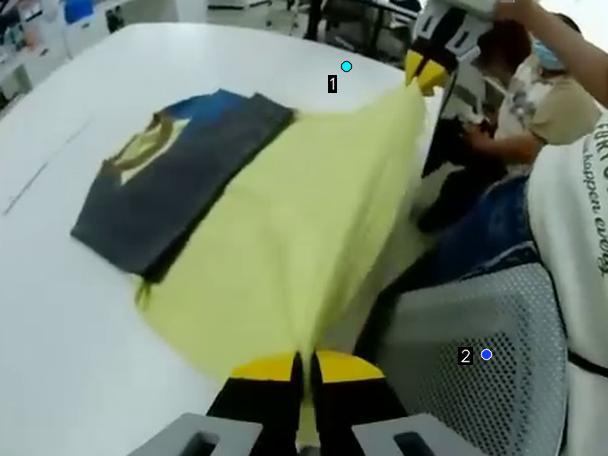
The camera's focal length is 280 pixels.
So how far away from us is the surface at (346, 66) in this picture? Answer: It's about 511 mm away.
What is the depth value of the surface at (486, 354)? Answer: Estimated at 139 mm.
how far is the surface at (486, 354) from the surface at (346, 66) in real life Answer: Straight line: 568 mm.
